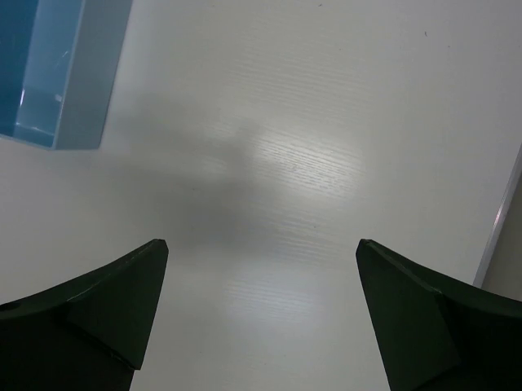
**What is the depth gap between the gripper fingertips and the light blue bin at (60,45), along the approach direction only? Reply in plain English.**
The axial distance from the jaws to the light blue bin at (60,45) is 18.7 centimetres.

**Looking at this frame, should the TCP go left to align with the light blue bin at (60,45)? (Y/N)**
Y

